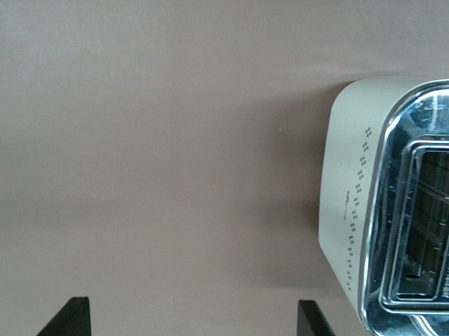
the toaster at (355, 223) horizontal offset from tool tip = 14.1 centimeters right
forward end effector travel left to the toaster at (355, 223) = 16.9 centimeters
